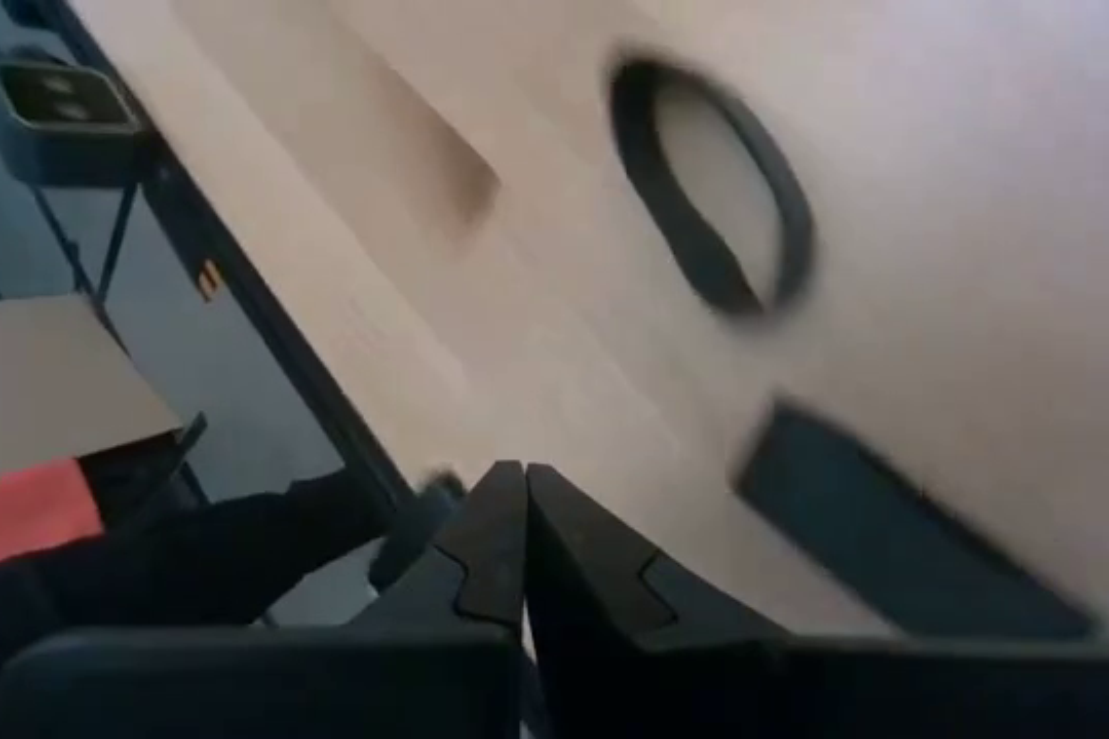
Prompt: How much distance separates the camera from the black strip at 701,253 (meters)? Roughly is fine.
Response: 0.14 m

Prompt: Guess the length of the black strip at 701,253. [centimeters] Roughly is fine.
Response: 6 cm

